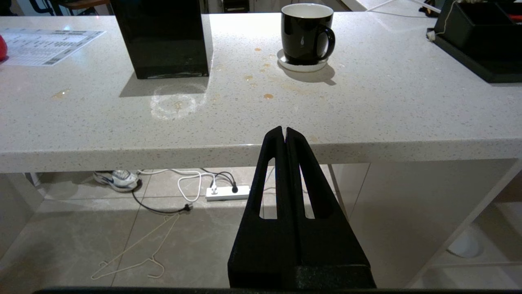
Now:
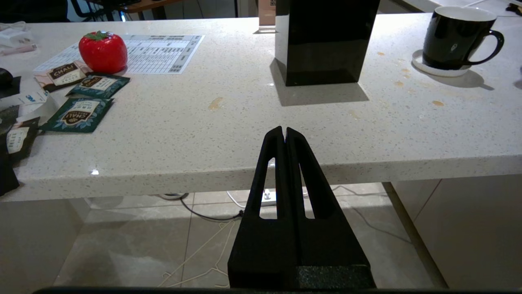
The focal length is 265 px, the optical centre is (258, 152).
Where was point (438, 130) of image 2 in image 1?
[245, 120]
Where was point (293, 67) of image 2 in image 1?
[139, 61]
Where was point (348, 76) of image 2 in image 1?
[195, 70]
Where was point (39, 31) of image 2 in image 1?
out of view
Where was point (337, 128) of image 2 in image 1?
[151, 117]
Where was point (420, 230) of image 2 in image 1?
[352, 228]
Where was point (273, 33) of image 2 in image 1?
hidden
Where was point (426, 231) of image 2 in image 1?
[356, 229]
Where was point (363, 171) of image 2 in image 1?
[151, 156]
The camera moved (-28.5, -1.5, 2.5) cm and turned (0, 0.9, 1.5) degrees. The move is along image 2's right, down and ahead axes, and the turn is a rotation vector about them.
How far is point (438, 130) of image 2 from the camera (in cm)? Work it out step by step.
Match in image 1: (245, 120)
Lens distortion: small
Corrected for the turn = (245, 120) rotated by (0, -0.9, -1.5) degrees = (240, 120)
Disparity in x = 240 - 438 = -198 px
Pixels from centre = 240 - 258 = -18 px
Depth = (focal length * move right - pixels from centre * move ahead) / disparity = (265 * (-28.5) - (-18) * 2.5) / (-198) = (-7552.5 - (-45)) / (-198) = -7507.5 / (-198) = 37.9 cm
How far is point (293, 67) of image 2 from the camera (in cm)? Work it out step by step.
Match in image 1: (139, 61)
Lens distortion: small
Corrected for the turn = (139, 61) rotated by (0, -0.9, -1.5) degrees = (132, 64)
Disparity in x = 132 - 293 = -161 px
Pixels from centre = 132 - 258 = -126 px
Depth = (focal length * move right - pixels from centre * move ahead) / disparity = (265 * (-28.5) - (-126) * 2.5) / (-161) = (-7552.5 - (-315)) / (-161) = -7237.5 / (-161) = 45.0 cm
